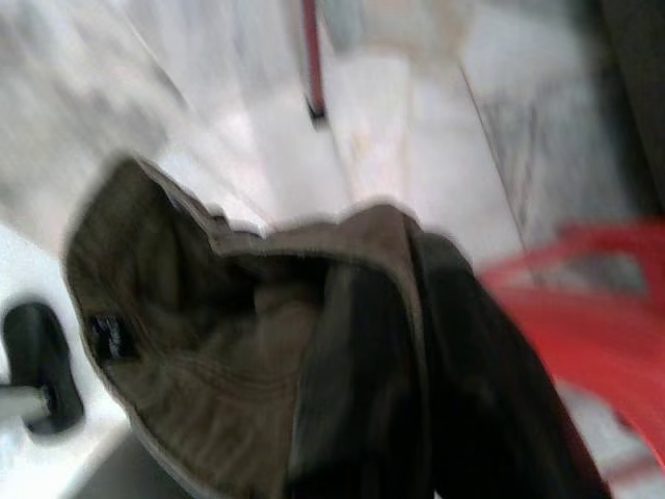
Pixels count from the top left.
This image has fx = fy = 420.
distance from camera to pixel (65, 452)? Somewhere near 59.0 centimetres.
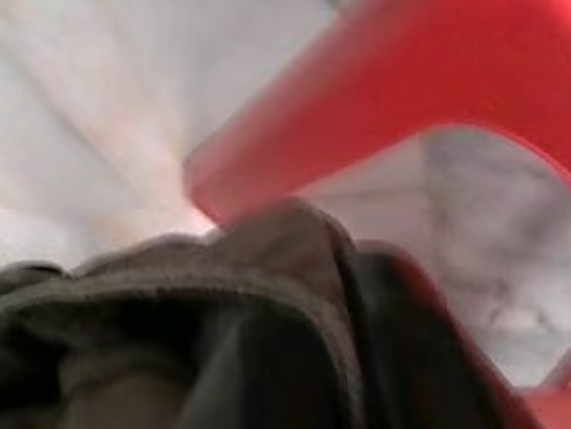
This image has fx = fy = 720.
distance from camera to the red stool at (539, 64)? Somewhere near 27.0 centimetres.
